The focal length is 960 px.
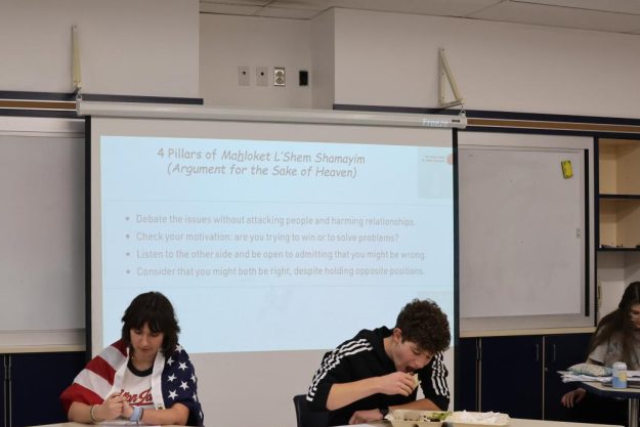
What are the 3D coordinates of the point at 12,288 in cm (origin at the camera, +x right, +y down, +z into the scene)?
(-168, 41, 515)

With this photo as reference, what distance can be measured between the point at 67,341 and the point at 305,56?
7.69 ft

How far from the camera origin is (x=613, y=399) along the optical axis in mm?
5636

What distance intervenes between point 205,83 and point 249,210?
95cm

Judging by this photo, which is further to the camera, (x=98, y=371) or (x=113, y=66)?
(x=113, y=66)

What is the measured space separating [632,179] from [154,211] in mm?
3481

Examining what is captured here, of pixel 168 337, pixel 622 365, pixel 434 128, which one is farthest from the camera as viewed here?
pixel 434 128

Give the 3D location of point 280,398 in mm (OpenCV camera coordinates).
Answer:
(-230, 1057, 5464)

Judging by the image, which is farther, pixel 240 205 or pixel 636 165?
pixel 636 165

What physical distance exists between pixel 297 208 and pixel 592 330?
2319 mm

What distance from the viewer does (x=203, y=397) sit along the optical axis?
209 inches

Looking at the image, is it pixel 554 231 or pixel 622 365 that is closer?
pixel 622 365

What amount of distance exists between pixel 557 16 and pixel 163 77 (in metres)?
2.55

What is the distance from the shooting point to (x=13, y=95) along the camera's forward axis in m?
5.16

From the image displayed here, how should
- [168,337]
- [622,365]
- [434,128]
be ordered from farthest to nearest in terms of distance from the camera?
[434,128], [622,365], [168,337]

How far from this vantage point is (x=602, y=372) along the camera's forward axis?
5238 mm

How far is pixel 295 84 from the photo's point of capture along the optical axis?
241 inches

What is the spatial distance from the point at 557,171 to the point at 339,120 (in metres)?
1.70

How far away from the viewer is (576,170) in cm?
650

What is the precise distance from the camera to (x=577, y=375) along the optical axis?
205 inches

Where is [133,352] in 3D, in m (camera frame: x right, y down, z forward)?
(-0.75, 0.56, 3.79)

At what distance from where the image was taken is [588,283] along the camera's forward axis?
21.4ft

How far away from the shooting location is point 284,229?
5508 mm
